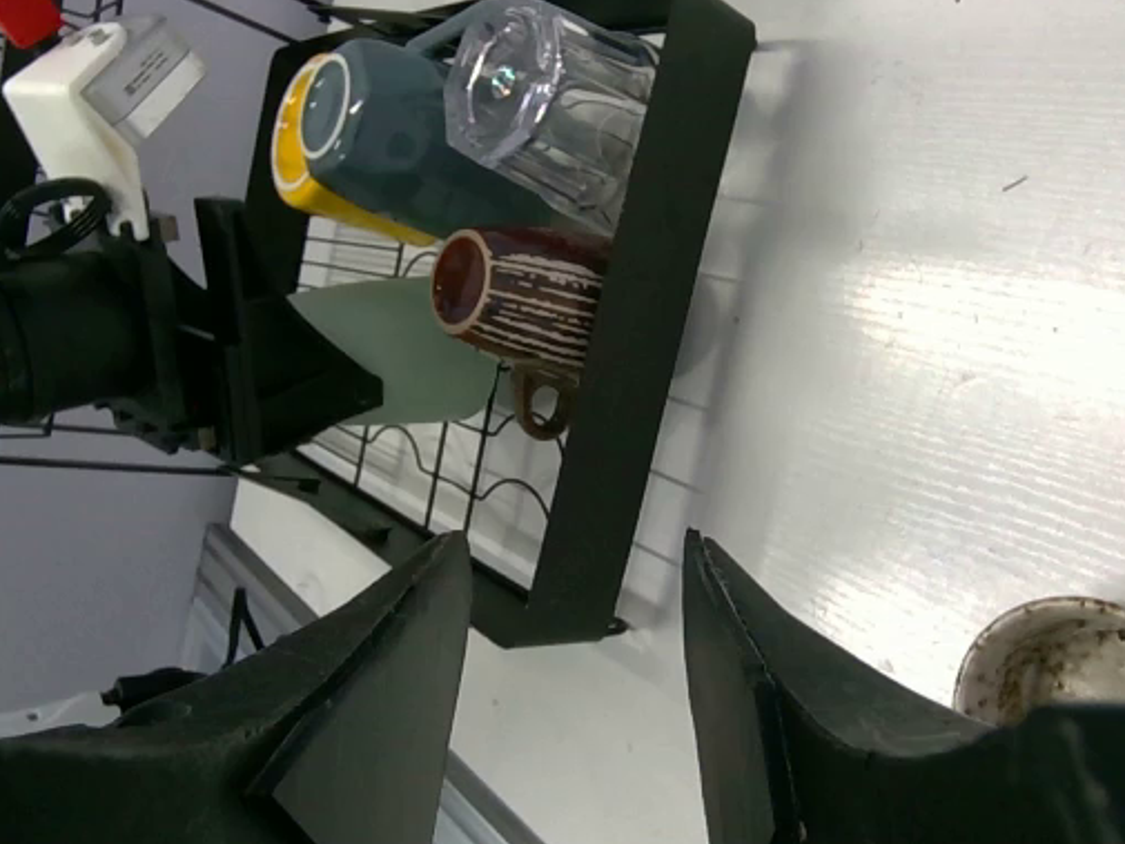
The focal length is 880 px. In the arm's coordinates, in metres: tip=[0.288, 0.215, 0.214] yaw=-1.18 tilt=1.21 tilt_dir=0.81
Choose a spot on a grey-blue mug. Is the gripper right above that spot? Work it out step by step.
Grey-blue mug: at (397, 128)
Where the gripper would land: (1043, 564)
Gap right in the image ~ -0.204 m
Gap up in the image ~ 0.187 m
Image right, in the arm's axes = (cos(yaw), sin(yaw)) = (cos(-1.18), sin(-1.18)) = (0.381, -0.925)
Image up, in the arm's axes = (-sin(yaw), cos(yaw)) = (0.925, 0.381)
Move = gap right * image right + gap up * image up = -0.204 * (0.381, -0.925) + 0.187 * (0.925, 0.381) = (0.095, 0.260) m
Goal = tip + move = (0.288, 0.215) + (0.095, 0.260) = (0.383, 0.475) m
Length of the move = sqrt(0.095**2 + 0.260**2) = 0.277 m
Lined up (within 0.02 m)? 0.277 >= 0.02, so no
